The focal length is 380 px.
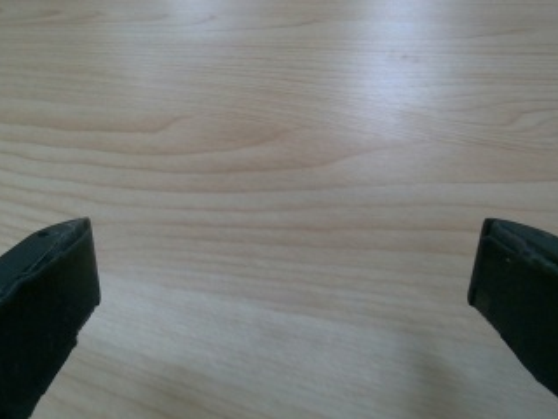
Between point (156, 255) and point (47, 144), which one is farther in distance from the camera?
point (47, 144)

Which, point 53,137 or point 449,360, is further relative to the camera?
point 53,137

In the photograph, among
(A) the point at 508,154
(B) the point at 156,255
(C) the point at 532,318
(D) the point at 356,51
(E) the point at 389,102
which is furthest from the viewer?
(D) the point at 356,51

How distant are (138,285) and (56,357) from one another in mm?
60

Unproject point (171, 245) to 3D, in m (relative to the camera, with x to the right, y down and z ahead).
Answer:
(-0.039, 0.013, 0.137)

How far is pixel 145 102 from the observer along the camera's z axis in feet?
0.617

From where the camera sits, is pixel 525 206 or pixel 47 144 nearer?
pixel 525 206

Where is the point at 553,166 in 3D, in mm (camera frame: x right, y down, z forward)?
(105, -16, 153)

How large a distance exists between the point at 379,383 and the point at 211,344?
5.0 cm

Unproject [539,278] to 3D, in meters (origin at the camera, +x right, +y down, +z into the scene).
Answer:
(0.047, 0.012, 0.071)

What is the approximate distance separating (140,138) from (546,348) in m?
0.161

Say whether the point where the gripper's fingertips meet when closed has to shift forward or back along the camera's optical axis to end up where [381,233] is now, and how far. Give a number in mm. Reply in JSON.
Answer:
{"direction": "forward", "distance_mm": 24}

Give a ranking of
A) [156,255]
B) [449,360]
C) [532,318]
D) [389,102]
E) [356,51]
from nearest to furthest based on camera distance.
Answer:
[532,318], [449,360], [156,255], [389,102], [356,51]

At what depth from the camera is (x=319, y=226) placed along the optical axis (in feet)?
0.459

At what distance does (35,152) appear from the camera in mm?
169

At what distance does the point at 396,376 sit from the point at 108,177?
0.132 metres

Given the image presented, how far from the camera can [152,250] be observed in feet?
0.444

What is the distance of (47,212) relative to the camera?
0.148m

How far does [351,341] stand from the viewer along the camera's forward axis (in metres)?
0.115

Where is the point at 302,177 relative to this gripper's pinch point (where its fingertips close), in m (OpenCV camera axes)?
(0.008, -0.019, 0.041)

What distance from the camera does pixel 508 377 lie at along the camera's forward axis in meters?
0.109

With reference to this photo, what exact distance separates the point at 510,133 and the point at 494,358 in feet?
0.319

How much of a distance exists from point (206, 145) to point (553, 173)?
13.8 cm

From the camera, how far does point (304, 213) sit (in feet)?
0.470

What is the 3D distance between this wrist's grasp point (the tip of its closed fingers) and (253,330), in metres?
0.033

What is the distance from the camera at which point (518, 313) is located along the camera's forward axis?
76 millimetres

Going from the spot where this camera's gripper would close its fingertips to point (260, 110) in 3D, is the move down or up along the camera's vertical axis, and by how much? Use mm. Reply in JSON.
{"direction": "up", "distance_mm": 53}
